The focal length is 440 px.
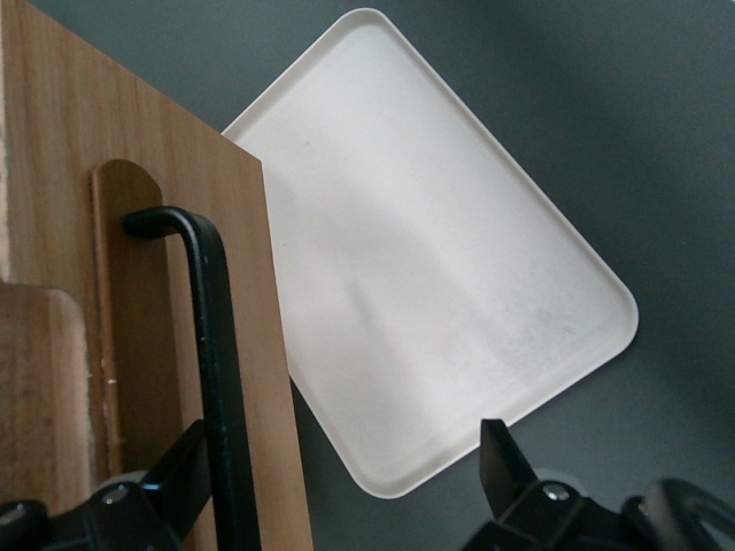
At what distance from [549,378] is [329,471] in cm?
21.1

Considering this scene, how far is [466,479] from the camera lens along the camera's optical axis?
0.36 meters

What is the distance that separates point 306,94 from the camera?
0.44 m

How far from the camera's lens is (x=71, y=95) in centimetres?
14.9

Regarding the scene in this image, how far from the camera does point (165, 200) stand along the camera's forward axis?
0.18 meters

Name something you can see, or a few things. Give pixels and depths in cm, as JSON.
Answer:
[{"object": "handle", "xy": [213, 346], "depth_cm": 13.2}]

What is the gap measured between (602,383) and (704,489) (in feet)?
0.31

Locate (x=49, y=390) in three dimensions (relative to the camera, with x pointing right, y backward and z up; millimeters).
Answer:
(-94, -128, -33)

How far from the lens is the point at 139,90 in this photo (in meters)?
0.18

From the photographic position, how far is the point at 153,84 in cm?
50.1

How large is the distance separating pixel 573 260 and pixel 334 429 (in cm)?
25.1

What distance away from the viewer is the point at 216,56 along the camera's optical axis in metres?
0.47

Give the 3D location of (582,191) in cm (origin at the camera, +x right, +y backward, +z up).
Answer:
(16.8, -35.2, 6.8)

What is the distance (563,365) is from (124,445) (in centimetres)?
31.1

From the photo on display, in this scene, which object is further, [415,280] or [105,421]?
[415,280]

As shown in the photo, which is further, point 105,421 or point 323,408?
point 323,408

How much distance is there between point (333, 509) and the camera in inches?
15.67
